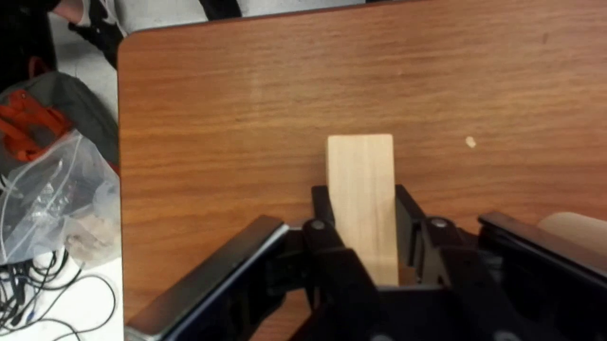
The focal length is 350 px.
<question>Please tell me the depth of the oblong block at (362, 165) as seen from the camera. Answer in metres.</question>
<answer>0.157 metres.</answer>
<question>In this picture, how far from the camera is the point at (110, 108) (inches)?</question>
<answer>40.5 inches.</answer>
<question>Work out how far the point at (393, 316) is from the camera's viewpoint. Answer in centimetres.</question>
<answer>7.8 centimetres.</answer>
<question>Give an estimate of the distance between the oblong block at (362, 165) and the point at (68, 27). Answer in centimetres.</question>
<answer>127.8 centimetres.</answer>
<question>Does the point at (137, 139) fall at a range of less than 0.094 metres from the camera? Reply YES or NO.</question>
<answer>NO.</answer>
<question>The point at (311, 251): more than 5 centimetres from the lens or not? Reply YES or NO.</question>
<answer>YES.</answer>
